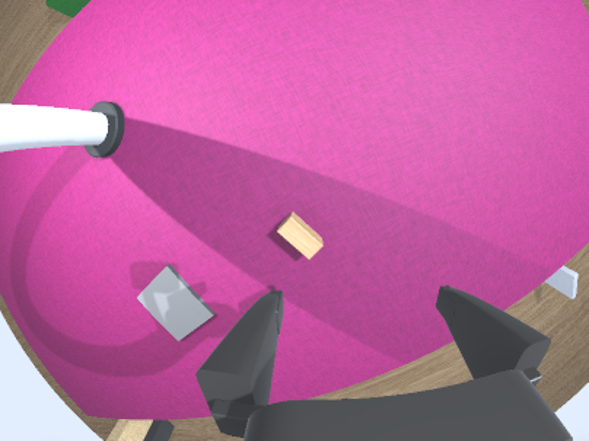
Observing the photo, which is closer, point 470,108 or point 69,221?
point 470,108

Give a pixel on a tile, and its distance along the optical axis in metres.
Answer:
[175,303], 0.381 metres

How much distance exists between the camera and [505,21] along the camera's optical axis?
0.240 meters

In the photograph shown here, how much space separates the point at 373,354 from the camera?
390 mm

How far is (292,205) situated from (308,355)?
0.833 feet

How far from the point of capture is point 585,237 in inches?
12.22

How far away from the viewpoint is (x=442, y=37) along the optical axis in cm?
26.7

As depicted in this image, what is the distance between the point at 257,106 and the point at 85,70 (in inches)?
13.90

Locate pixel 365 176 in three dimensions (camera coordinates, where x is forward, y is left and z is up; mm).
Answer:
(325, -91, 57)

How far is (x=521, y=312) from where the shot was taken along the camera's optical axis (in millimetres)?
1278

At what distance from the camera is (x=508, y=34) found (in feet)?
0.808

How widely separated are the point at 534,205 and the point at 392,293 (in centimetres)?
29.8

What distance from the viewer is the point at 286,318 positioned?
0.381m

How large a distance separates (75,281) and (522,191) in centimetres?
86.1

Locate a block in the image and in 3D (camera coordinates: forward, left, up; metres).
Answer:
[301, 236], at (0.312, -0.008, -0.019)

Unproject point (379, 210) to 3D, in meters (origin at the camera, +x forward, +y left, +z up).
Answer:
(0.334, -0.113, 0.014)

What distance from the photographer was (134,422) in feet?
3.578

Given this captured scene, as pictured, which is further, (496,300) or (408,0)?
(496,300)
